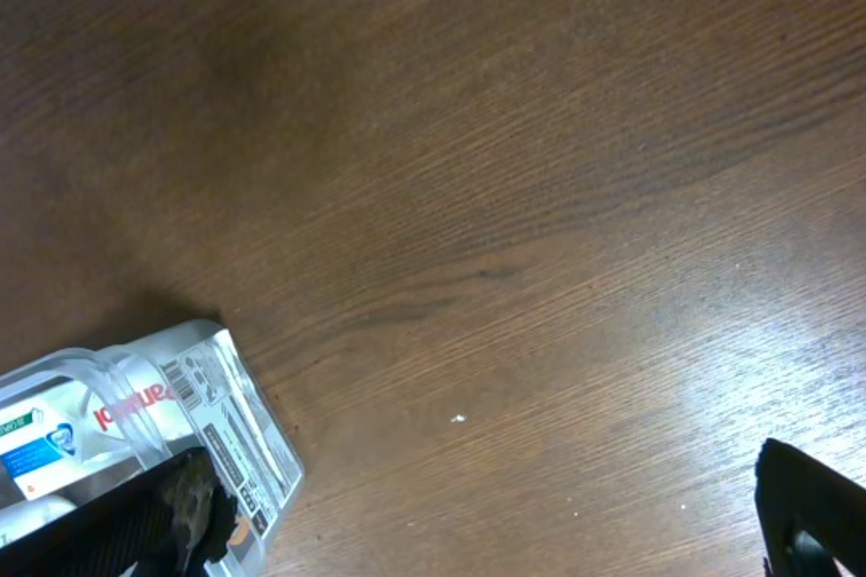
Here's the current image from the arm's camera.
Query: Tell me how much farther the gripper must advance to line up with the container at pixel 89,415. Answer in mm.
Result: 137 millimeters
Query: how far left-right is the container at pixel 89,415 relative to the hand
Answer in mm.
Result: left by 192 millimeters
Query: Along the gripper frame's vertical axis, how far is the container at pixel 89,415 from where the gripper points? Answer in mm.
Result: down by 97 millimeters
